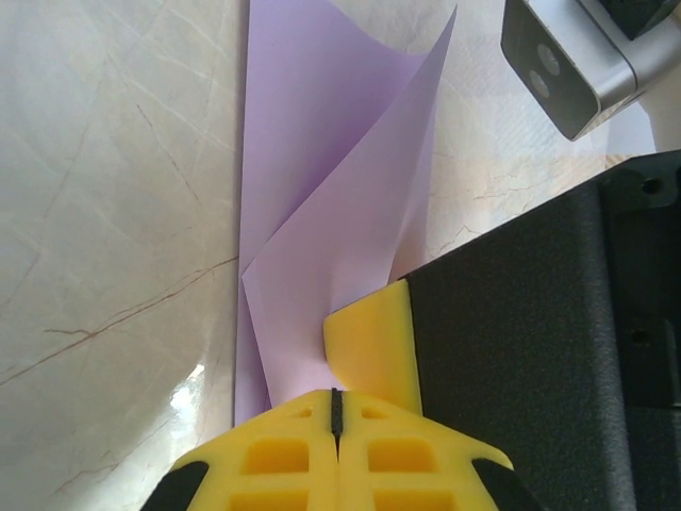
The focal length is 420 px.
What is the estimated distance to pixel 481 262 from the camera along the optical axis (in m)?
0.075

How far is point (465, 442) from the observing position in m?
0.068

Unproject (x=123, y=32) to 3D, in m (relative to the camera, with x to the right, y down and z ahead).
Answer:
(-0.039, -0.041, 0.076)

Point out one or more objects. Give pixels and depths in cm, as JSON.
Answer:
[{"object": "paper", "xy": [319, 213], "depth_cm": 12.4}]

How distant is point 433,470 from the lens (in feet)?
0.213

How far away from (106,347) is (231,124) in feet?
0.181

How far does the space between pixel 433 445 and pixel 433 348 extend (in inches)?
0.71

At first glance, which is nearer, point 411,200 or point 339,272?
point 339,272

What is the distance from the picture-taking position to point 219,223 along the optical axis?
0.098m

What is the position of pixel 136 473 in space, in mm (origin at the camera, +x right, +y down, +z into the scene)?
(-43, 47, 90)

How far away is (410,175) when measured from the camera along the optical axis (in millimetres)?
160

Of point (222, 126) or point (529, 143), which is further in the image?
point (529, 143)

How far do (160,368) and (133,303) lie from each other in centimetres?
1.6

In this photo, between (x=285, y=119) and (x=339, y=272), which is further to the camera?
(x=339, y=272)

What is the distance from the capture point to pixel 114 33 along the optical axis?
0.246 ft

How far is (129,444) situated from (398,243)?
0.363 ft

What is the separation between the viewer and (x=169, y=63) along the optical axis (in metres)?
0.084

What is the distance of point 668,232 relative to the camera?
68 mm
